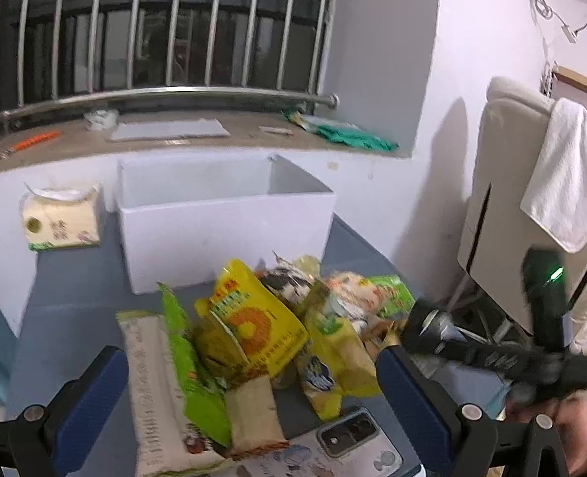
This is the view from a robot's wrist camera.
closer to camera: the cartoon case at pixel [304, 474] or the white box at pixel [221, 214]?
cartoon case
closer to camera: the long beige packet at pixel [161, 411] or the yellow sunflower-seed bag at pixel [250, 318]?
long beige packet
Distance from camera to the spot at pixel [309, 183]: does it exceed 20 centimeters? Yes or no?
yes
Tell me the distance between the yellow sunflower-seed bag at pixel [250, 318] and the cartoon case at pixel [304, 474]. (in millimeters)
152
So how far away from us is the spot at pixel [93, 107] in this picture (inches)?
31
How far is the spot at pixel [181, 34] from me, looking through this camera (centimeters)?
77
